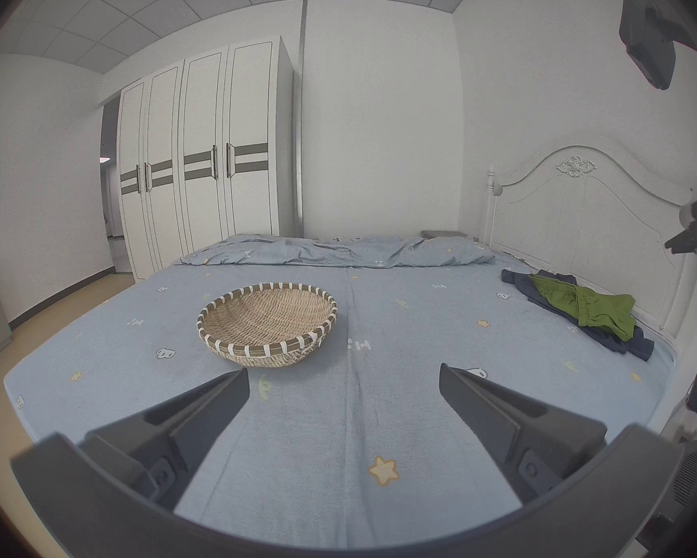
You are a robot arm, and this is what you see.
whats closer to the camera the surface at (270, 90) or the surface at (453, 227) Answer: The surface at (270, 90).
0.5 m — is the surface at (405, 270) closer than that to the camera? Yes or no? Answer: No.
How far off is the surface at (330, 93) from whoever took this picture? Answer: Approx. 1.46 m.
The surface at (505, 284) is how far from the camera? Answer: Approx. 0.72 m.
